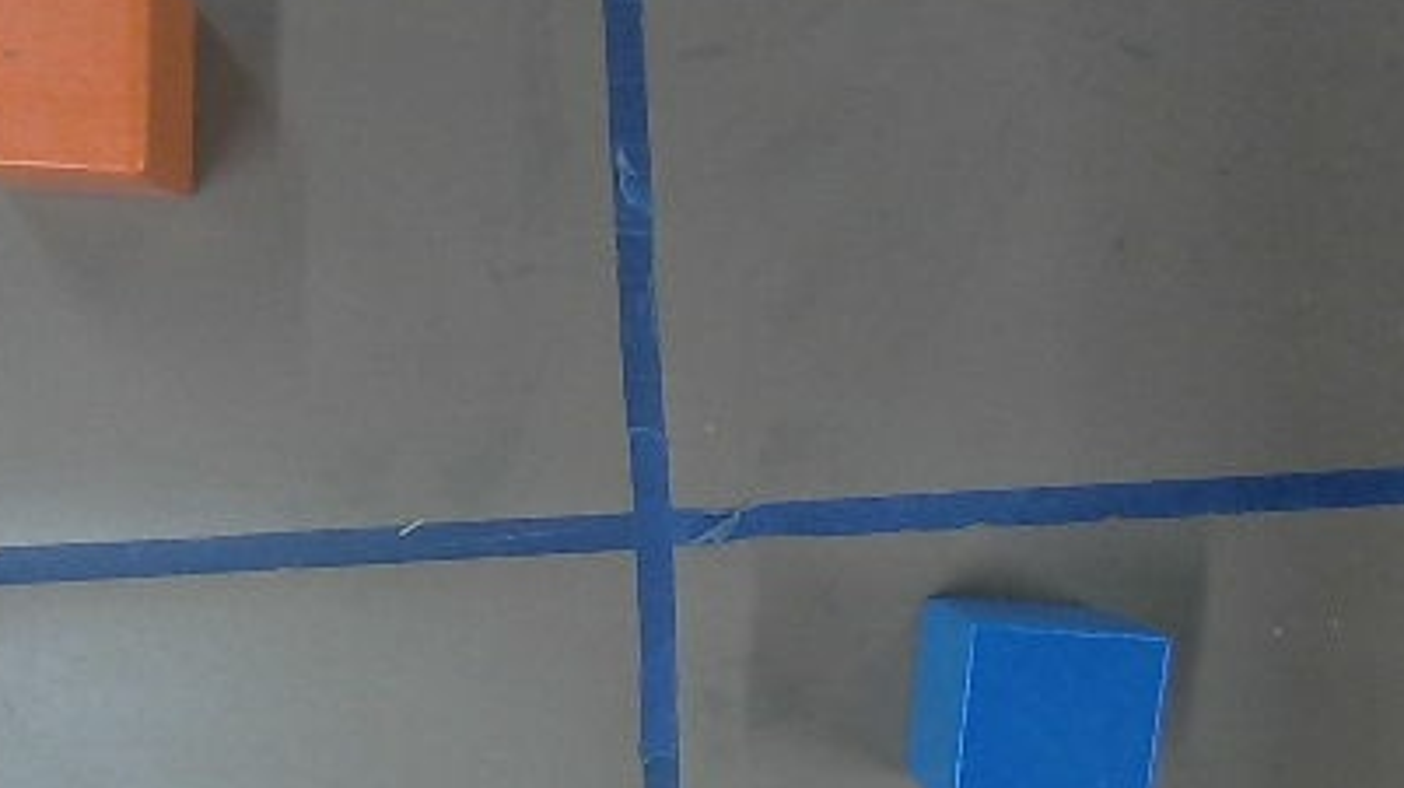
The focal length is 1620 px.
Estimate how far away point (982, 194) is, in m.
0.415
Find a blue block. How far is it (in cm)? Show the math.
Location: (1034, 695)
Opposite edges: (916, 706), (1161, 727)
Span in the image = sqrt((1161 - 916)^2 + (727 - 706)^2) = 246 px
Physical span: about 6.0 cm
Distance = focal length * physical span / span in the image = 1620 * 6.0 / 246 = 39.5 cm
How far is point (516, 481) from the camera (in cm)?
42.5
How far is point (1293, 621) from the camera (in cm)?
43.3
